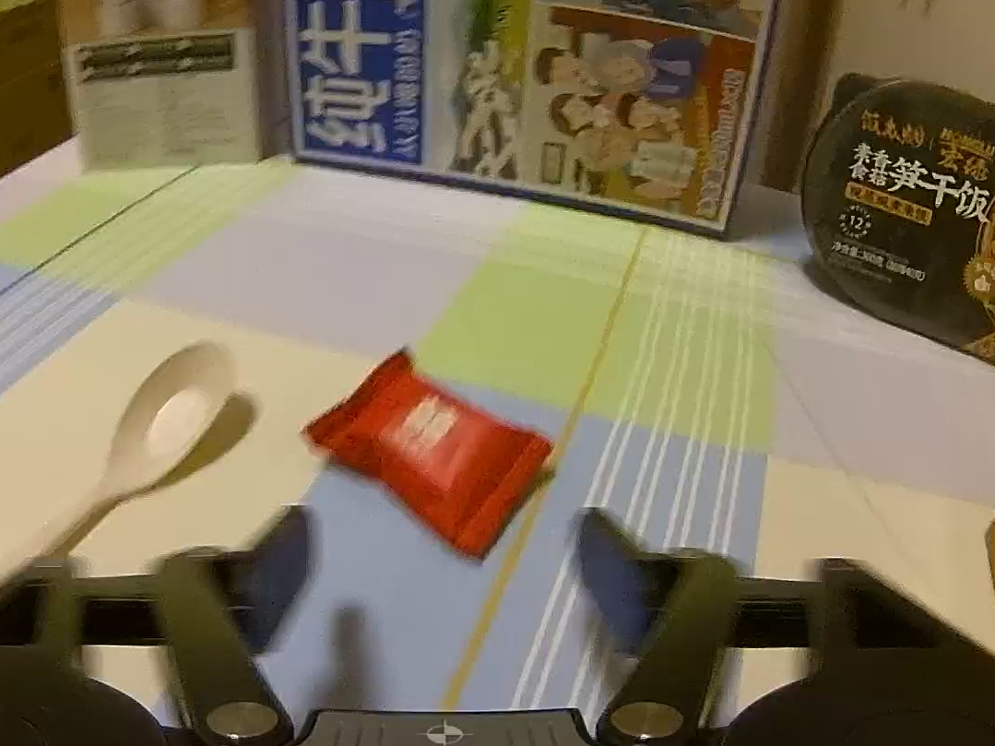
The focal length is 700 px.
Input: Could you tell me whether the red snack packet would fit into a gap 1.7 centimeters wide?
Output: No.
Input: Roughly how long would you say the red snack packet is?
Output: 6.2 centimeters.
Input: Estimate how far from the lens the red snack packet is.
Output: 20.3 centimeters.
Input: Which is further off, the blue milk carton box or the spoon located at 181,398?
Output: The blue milk carton box.
